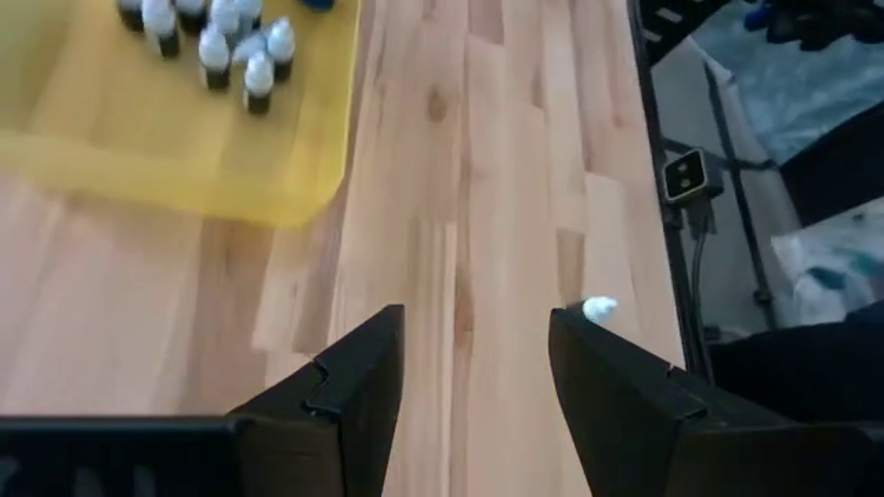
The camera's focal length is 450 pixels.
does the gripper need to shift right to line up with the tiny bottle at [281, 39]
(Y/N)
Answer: N.
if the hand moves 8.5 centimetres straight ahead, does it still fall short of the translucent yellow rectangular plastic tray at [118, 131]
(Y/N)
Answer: Y.
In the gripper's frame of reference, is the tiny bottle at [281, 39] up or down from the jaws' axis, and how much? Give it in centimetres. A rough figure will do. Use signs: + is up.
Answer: 9
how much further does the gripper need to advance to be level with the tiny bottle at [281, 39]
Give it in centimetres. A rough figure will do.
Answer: 23
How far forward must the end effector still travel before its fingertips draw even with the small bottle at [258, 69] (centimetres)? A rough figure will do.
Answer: 21
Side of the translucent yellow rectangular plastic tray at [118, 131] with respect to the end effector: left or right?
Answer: left
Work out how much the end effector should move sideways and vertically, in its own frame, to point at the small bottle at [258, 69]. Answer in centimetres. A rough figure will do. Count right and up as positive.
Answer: -13, 7
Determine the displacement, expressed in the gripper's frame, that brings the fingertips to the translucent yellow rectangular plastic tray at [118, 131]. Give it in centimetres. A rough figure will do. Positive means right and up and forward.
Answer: -22, 3, 19
